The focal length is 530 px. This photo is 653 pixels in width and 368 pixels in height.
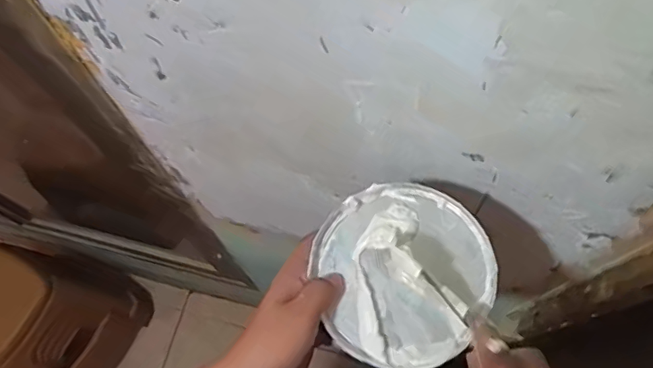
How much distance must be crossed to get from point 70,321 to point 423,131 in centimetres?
138.2

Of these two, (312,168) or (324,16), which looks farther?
(312,168)

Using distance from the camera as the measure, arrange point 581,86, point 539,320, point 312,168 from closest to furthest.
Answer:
1. point 581,86
2. point 312,168
3. point 539,320

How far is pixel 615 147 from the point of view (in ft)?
1.277

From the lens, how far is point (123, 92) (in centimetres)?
54.3

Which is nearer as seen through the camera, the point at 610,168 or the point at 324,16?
the point at 324,16

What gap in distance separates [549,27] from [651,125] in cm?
11.4

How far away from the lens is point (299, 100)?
45.6 centimetres

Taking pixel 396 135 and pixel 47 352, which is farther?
pixel 47 352

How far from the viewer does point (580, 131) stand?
1.260 feet

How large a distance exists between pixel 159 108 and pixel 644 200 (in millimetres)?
470

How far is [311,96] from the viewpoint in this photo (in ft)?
1.469

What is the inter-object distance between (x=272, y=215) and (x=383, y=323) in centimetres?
48.2

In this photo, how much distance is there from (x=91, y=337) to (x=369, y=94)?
1490 millimetres

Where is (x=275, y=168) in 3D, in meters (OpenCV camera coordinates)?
(-0.080, -0.023, 0.833)

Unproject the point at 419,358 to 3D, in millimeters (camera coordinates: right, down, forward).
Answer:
(75, 139, 416)

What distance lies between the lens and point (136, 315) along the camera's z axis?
1.712m

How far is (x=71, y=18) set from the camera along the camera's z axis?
0.439 meters

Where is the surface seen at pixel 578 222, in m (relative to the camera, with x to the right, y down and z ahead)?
(0.252, 0.039, 0.524)

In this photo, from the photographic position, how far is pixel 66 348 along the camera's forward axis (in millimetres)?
1535

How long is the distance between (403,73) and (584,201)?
0.742 ft

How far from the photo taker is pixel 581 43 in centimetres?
30.8

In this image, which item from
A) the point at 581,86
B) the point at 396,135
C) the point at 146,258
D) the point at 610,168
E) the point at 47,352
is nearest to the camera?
the point at 581,86
